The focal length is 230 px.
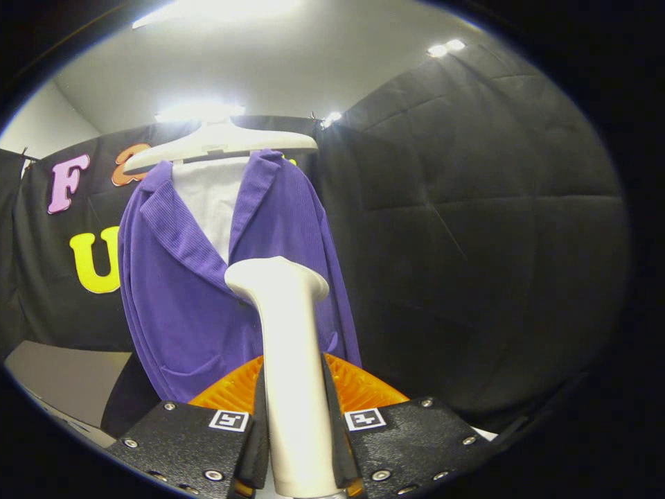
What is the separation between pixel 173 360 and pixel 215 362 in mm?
76

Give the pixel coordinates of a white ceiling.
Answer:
[276, 62]

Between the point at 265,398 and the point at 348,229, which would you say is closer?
the point at 265,398

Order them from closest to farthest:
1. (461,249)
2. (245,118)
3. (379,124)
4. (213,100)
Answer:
1. (461,249)
2. (379,124)
3. (245,118)
4. (213,100)

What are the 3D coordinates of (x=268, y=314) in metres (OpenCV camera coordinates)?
(-0.039, 0.047, 0.132)

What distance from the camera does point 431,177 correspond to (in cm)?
61.2

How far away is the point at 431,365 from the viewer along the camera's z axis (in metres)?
0.645

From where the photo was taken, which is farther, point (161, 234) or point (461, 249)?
point (461, 249)

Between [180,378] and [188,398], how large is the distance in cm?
5.9

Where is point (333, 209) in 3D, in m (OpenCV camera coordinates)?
(0.009, -0.221, 1.086)

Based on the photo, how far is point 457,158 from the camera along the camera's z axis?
517 mm

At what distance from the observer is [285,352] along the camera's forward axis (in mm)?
107

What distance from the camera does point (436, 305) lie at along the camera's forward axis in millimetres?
645

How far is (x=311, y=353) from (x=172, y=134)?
1195mm

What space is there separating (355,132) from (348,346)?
92.4cm

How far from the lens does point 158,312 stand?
0.263 meters

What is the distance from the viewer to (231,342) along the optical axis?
0.303m

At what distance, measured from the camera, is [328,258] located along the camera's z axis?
38.6 centimetres
